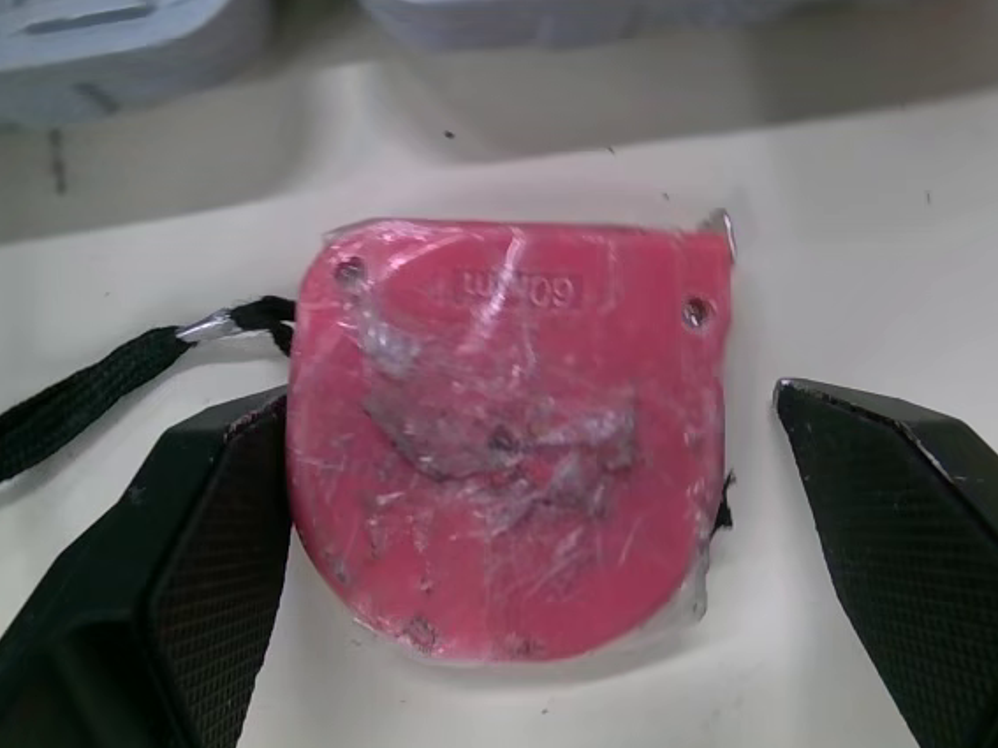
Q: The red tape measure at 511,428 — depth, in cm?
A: about 8.3 cm
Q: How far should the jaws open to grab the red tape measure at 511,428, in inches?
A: about 2.1 in
